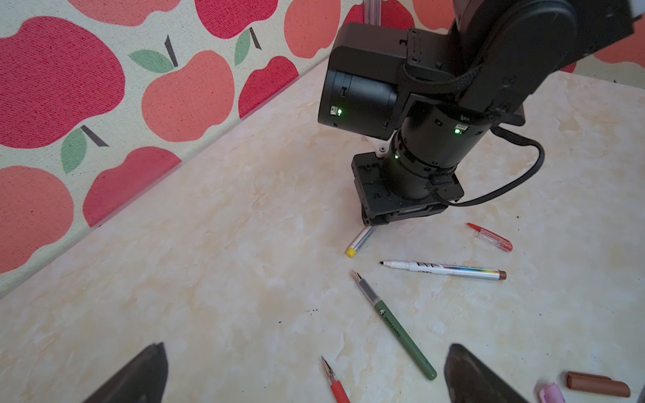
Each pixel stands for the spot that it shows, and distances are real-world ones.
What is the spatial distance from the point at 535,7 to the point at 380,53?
0.259 feet

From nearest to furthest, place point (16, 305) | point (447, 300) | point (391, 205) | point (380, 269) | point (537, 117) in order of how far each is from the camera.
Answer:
point (391, 205) → point (447, 300) → point (380, 269) → point (16, 305) → point (537, 117)

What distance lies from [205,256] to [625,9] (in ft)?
1.40

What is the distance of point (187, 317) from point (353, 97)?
0.31 meters

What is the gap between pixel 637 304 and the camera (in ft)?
1.01

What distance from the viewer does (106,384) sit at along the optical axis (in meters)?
0.07

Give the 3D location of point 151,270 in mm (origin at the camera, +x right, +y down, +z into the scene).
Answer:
(-242, 90, 393)

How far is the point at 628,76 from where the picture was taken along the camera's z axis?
53.7 centimetres

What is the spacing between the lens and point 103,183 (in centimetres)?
46.9

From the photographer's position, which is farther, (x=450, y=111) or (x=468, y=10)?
(x=450, y=111)

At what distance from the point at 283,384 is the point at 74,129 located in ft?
1.47

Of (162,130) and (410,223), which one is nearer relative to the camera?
(410,223)

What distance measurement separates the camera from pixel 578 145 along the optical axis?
43.5 centimetres

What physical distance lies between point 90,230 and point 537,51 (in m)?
0.63

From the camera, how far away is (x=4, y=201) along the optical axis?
38.2 cm

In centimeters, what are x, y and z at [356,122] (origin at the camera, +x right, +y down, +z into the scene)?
(2.4, -5.5, 21.5)

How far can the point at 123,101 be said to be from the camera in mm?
443

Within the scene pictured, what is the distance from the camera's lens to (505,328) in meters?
0.31

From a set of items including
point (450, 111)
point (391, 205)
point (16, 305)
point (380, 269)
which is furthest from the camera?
point (16, 305)

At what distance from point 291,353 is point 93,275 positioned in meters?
0.32

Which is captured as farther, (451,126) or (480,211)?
(480,211)

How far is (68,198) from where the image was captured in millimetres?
440

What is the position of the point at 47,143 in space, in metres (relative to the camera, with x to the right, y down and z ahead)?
(-0.401, -0.080, 0.392)
